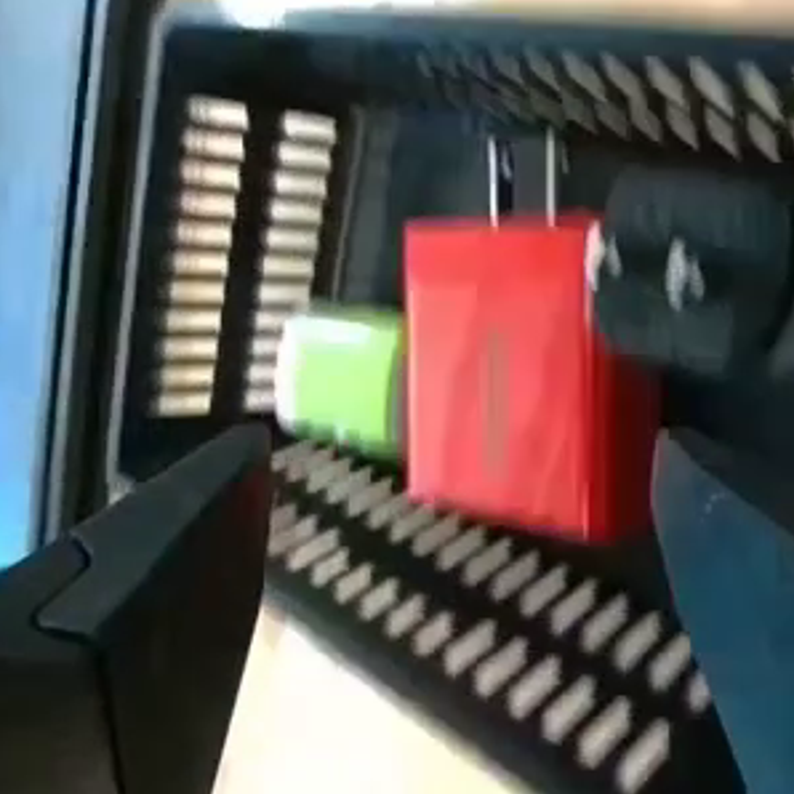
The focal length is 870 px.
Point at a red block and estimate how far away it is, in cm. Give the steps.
Pixel: (531, 400)
Edges: (529, 217), (534, 529)
Size in pixels = √((534 - 529)² + (529 - 217)²) = 312 px
True size ≈ 5.5 cm
Distance from the camera = focal length · true size / size in pixels = 870 · 5.5 / 312 = 15.3 cm
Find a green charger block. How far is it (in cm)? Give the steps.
Pixel: (342, 339)
Edges: (336, 441), (344, 308)
Size in pixels = √((344 - 336)² + (441 - 308)²) = 133 px
True size ≈ 2.9 cm
Distance from the camera = focal length · true size / size in pixels = 870 · 2.9 / 133 = 19.0 cm
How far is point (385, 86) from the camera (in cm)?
17.2
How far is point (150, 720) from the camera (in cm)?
6.1
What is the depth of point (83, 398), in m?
0.290
